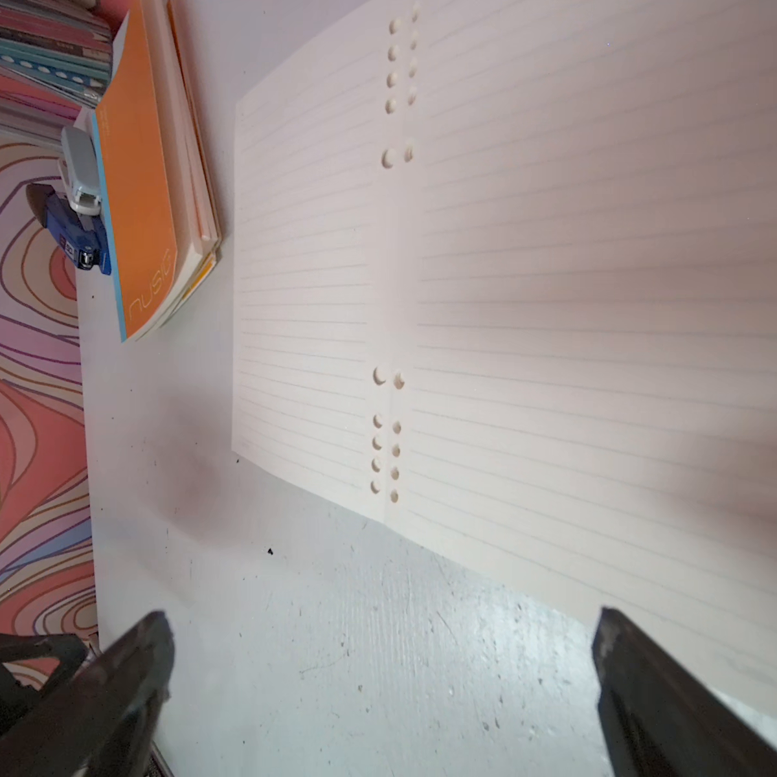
> Is the orange notebook at [136, 212] higher or lower than the gripper's aim point in the wrist camera, and by what distance? (Unit: centimetres) Just the number. Use signs: + is down.
-5.0
> From the jaws, how far left or right is the orange notebook at [136, 212]? (Unit: centimetres) Just the number. Count right as positive.
-20.6
> After going 43 cm forward, am I still short of the orange notebook at [136, 212]? (Y/N)
N.
